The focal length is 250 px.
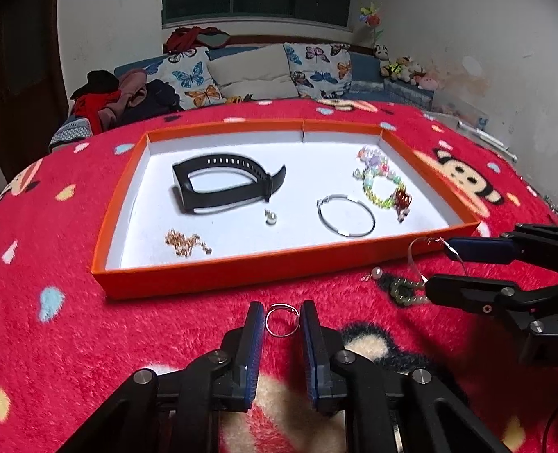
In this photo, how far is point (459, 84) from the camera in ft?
4.642

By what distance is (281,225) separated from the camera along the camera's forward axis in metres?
0.192

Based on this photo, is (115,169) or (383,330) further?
(115,169)

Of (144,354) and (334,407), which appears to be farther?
(144,354)

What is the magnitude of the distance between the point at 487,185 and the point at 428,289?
307mm

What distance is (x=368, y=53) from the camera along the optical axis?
6.590 ft

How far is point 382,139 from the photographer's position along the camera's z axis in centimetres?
31.0

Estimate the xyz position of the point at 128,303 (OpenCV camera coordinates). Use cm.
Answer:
(-9.7, 4.8, 13.6)

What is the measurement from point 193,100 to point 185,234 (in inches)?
57.69

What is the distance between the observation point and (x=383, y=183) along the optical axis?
0.820 ft

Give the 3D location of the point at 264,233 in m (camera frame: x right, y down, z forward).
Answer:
(-0.011, 0.005, 0.185)

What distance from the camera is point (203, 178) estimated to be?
22.9 centimetres

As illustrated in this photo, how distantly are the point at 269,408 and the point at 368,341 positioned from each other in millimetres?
68

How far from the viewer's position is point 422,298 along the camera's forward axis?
0.151 metres

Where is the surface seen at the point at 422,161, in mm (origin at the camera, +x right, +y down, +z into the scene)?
(161, -76, 245)

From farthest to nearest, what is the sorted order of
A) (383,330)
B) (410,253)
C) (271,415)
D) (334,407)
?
(410,253) → (383,330) → (271,415) → (334,407)

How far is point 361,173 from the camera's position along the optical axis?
0.847 ft

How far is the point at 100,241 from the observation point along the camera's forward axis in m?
0.130

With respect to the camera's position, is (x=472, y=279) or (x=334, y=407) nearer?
(x=334, y=407)

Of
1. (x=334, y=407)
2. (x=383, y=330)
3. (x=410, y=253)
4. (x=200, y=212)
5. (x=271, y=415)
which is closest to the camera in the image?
(x=334, y=407)

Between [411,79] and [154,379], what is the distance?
2.446 metres

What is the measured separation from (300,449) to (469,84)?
2.329 m

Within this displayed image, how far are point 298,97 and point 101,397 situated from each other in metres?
1.889
